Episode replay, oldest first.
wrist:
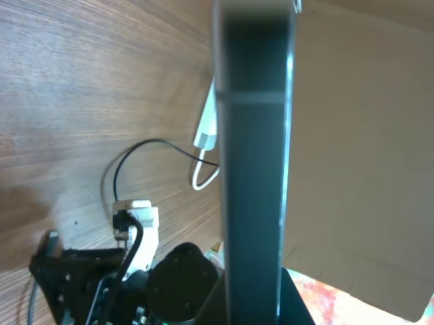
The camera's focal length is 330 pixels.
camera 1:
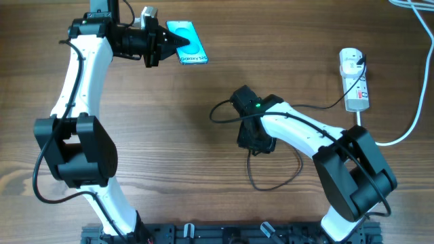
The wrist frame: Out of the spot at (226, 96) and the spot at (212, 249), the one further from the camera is the spot at (212, 249).
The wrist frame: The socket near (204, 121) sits 59.9 cm from the camera.
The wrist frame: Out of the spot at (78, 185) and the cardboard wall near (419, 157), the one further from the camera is the cardboard wall near (419, 157).
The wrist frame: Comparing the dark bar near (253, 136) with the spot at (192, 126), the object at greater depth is the spot at (192, 126).
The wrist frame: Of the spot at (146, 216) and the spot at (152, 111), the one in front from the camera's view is the spot at (146, 216).
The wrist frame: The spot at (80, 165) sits 37.1 cm from the camera.
